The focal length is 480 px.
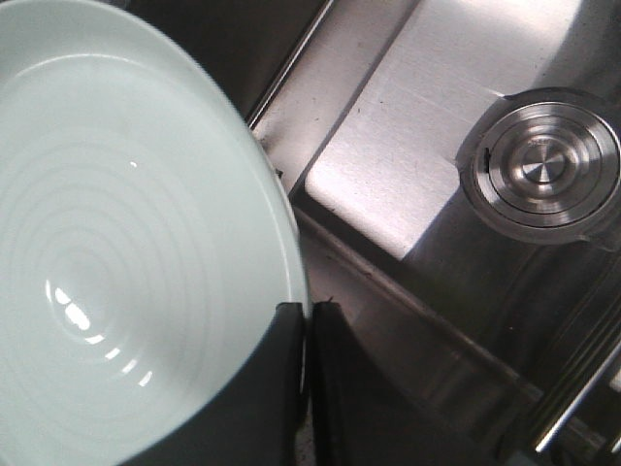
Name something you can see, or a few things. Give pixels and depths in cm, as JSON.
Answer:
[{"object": "drain", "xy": [543, 165], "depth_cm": 45.0}, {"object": "plate", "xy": [127, 223], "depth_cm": 14.8}]

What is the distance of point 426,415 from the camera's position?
0.070 metres

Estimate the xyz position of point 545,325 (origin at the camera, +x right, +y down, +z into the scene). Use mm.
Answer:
(208, 96, 426)

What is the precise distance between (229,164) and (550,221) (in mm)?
391

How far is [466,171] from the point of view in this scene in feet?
1.559

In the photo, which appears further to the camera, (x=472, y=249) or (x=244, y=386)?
(x=472, y=249)

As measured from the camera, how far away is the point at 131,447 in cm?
14.5

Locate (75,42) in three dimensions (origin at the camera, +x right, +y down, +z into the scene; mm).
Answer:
(-70, -52, 144)

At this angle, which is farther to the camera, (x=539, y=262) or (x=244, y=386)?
(x=539, y=262)

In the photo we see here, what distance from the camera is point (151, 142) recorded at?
0.143 meters

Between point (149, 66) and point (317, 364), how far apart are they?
0.097 m

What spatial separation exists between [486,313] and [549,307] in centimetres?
5.3

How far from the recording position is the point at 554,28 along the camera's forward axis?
464mm

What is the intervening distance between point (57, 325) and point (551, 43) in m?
0.481

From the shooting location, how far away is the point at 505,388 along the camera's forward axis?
0.429m

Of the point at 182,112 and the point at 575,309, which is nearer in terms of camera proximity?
the point at 182,112

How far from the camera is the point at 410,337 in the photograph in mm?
471

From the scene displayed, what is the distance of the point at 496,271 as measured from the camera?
450 mm
